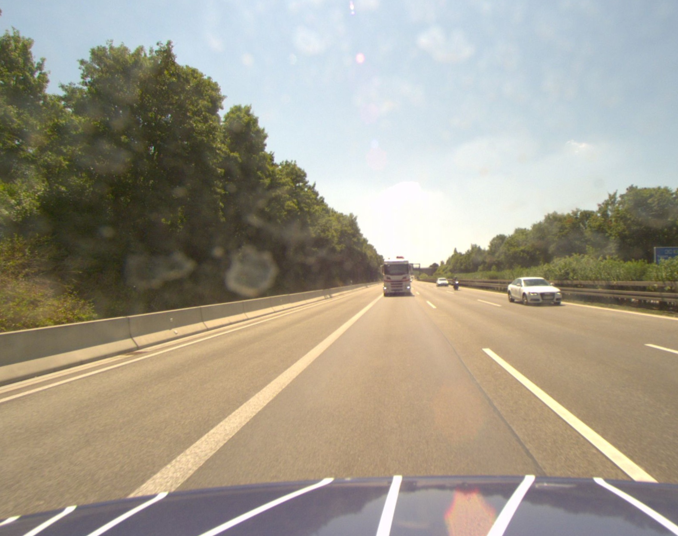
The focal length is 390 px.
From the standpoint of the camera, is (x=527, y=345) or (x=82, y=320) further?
(x=82, y=320)

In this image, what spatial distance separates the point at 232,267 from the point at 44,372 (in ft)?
68.2

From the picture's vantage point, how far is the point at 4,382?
24.0 ft

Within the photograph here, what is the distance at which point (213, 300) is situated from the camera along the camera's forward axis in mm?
21669

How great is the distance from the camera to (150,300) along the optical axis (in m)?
17.8

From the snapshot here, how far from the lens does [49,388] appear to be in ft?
24.5

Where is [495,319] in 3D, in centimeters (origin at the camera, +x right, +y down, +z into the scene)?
(603, 195, 1408)

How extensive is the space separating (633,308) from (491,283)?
25856 millimetres

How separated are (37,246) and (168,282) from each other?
4.90 m

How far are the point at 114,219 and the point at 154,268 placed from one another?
117 inches

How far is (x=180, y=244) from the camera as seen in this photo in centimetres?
2438

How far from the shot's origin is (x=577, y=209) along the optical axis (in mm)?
70509

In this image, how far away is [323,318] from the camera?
17.7 m

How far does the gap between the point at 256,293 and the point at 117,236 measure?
11517mm

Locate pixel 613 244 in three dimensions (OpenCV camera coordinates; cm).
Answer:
(3865, -333, 4963)

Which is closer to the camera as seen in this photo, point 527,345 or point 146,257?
point 527,345

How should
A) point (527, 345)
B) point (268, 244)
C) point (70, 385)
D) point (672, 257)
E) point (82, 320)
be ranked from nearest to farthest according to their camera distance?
point (70, 385), point (527, 345), point (82, 320), point (268, 244), point (672, 257)

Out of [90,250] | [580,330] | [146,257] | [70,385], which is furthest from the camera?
[146,257]

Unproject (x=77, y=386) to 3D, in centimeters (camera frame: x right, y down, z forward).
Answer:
(-443, 207, 753)

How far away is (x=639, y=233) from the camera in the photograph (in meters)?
47.6

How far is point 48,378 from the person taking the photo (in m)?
8.00

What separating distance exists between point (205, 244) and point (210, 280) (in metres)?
2.17

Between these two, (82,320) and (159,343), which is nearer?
(159,343)
